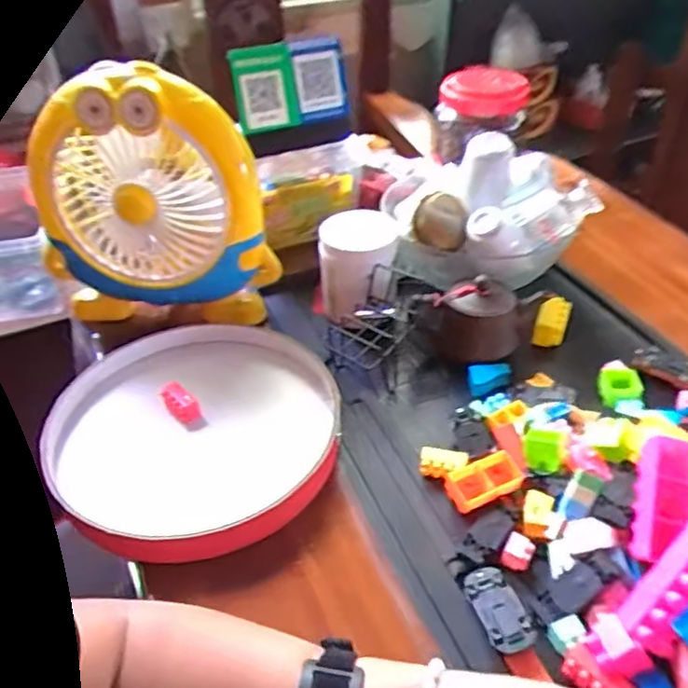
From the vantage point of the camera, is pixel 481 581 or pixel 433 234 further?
pixel 433 234

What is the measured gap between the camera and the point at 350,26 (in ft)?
4.93

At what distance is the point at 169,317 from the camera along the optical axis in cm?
74.1

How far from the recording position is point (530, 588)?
19.11 inches

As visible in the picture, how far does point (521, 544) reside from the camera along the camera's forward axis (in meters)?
0.50

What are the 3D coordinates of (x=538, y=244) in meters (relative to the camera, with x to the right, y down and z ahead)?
(0.221, -0.113, 0.711)

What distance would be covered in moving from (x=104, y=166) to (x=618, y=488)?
1.833 feet

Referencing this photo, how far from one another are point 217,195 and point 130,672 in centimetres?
42.9

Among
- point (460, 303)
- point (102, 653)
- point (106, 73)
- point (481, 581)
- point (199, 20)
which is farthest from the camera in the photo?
point (199, 20)

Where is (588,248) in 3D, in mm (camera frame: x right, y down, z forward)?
(312, -122, 796)

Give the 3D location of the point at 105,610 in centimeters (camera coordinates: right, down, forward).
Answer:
(-14.8, 16.5, 38.7)

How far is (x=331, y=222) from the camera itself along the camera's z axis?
73.0 centimetres

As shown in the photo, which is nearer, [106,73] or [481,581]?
[481,581]

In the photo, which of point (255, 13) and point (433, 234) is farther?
point (255, 13)

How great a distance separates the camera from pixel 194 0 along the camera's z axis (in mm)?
1298

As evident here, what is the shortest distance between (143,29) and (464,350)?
113.5cm

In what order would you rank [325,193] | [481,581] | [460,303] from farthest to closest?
1. [325,193]
2. [460,303]
3. [481,581]

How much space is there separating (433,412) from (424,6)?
125.6 centimetres

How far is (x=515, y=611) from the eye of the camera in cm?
45.8

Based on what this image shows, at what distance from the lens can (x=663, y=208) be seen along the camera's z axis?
4.415 feet

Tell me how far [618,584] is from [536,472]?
0.364 ft

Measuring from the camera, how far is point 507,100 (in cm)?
83.7

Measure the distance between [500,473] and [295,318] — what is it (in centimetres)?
32.7
